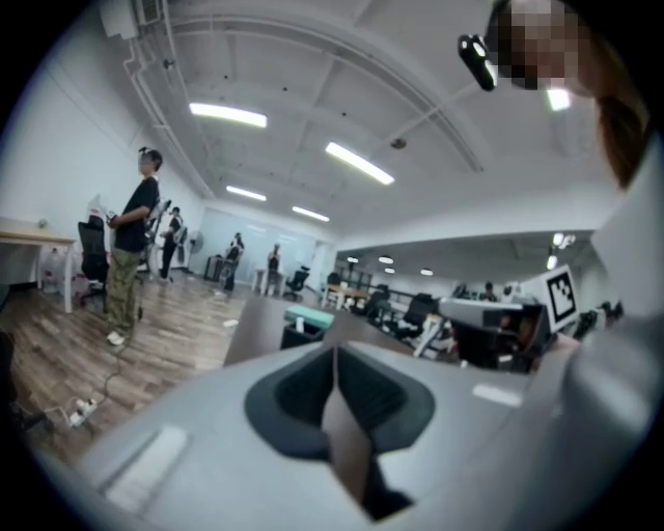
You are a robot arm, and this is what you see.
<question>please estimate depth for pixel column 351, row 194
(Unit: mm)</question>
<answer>Around 4590 millimetres.</answer>
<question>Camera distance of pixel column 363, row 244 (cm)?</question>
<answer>Roughly 475.0 centimetres.</answer>
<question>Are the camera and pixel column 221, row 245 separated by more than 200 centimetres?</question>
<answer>Yes</answer>
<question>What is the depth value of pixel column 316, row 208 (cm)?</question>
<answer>It's roughly 587.7 centimetres from the lens.</answer>
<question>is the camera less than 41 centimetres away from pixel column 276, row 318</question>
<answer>No</answer>
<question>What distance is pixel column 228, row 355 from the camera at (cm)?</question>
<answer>Roughly 35.1 centimetres.</answer>
